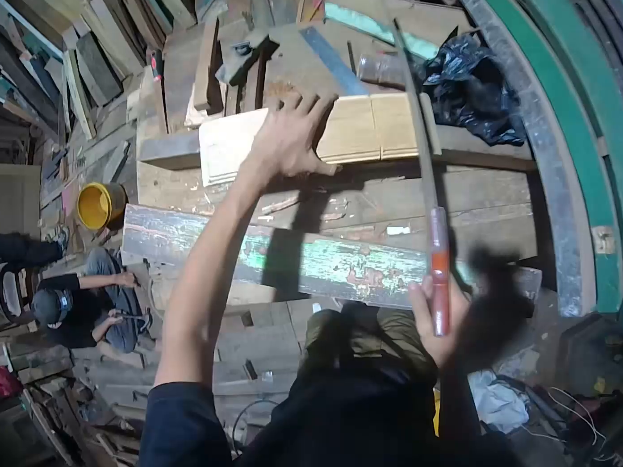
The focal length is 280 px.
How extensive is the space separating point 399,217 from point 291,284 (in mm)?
253

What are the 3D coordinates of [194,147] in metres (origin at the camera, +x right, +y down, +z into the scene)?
(-0.201, -0.146, 0.421)

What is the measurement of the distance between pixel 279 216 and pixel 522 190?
564 millimetres

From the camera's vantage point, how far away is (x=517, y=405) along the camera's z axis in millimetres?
887

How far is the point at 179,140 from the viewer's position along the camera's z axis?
1.416 ft

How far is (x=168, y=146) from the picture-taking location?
0.43 meters

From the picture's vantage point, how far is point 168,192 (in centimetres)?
55.0

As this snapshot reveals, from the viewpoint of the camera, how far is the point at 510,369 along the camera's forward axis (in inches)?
49.34

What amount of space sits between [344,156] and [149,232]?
16.27 inches

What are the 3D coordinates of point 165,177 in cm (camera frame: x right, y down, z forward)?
(-33.1, -12.4, 54.7)

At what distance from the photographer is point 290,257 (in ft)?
1.76

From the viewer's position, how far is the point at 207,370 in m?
0.25

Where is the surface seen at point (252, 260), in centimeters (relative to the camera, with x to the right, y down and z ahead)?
(-10.6, 4.8, 48.6)

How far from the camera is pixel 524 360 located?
1.24 metres

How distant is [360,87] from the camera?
0.49 meters

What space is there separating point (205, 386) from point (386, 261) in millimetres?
357

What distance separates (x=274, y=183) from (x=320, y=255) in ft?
0.56
